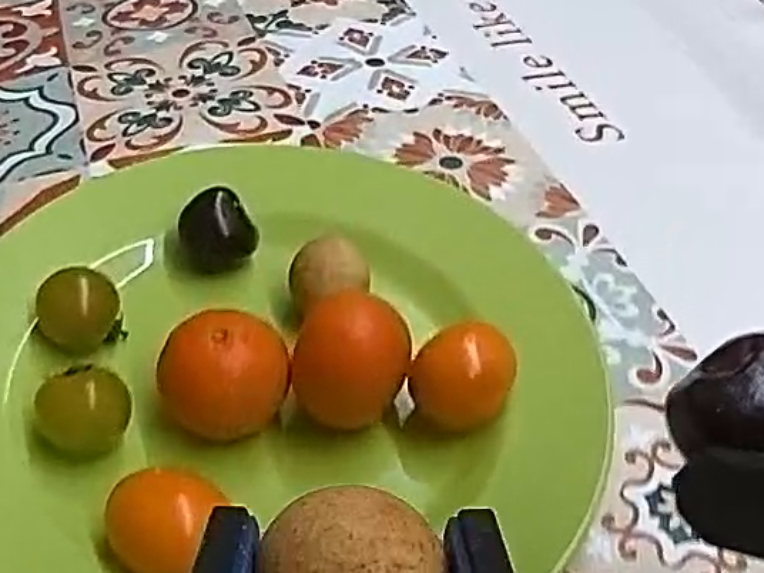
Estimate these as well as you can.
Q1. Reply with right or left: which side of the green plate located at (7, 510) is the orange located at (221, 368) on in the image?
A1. Right.

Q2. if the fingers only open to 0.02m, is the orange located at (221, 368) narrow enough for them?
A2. No.

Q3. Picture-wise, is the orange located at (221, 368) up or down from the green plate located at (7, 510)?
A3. Up.

